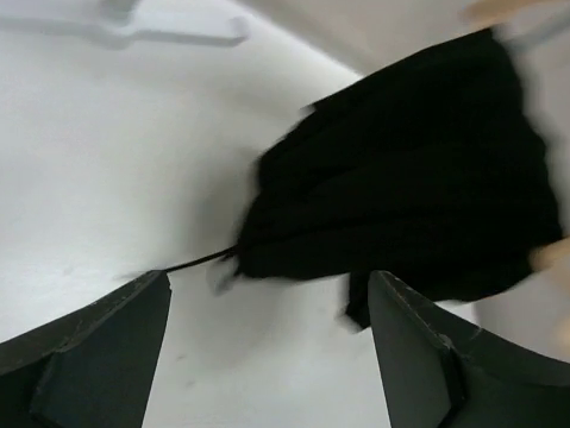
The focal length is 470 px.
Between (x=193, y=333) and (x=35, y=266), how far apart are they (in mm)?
147

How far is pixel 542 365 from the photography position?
0.234ft

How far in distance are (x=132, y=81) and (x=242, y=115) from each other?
129 mm

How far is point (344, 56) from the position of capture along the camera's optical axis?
0.71m

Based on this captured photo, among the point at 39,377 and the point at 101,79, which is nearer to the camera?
the point at 39,377

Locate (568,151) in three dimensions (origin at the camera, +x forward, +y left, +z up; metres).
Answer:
(0.812, -0.501, 0.110)

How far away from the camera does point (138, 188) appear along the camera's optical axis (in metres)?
0.44

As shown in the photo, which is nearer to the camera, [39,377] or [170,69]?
[39,377]

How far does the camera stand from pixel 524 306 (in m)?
0.80

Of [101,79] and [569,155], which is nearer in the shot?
[101,79]

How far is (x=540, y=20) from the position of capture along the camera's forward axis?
73.3 centimetres

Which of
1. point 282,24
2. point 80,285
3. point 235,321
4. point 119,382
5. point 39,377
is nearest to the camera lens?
point 39,377

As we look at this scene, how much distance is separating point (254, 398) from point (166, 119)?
0.965 feet

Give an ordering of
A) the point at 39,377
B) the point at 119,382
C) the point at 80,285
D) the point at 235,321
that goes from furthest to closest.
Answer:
the point at 235,321
the point at 80,285
the point at 119,382
the point at 39,377

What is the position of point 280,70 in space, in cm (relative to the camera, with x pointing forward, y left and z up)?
(61.0, 0.6, 18.5)

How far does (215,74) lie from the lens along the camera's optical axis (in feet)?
1.77

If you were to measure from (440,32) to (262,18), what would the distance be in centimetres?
31.8

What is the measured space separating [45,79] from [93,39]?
6.9 cm

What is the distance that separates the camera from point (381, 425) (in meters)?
0.54

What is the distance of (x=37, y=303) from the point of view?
0.36 meters

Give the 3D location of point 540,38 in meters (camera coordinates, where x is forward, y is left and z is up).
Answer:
(0.770, -0.426, 0.292)

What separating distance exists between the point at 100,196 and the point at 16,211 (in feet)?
0.23

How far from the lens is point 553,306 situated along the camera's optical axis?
2.507 feet
